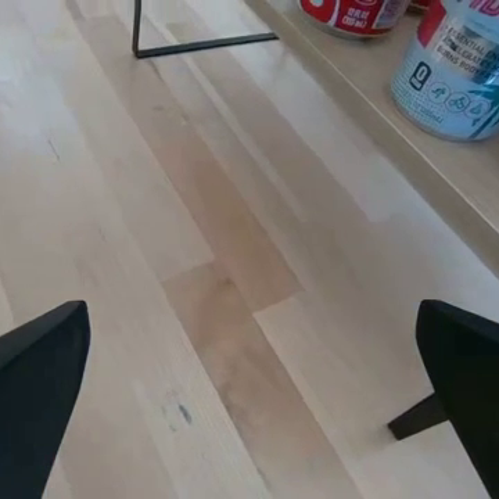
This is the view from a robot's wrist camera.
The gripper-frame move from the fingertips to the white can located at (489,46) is 0.10 m to the right, 0.07 m up and 0.09 m forward.
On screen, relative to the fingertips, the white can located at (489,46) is higher.
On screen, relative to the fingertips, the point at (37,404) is lower.
